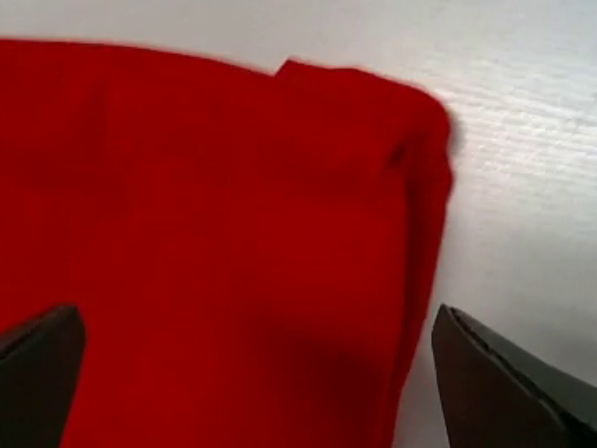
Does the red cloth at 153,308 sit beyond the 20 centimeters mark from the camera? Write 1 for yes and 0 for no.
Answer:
1
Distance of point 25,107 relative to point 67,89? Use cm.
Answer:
2 centimeters
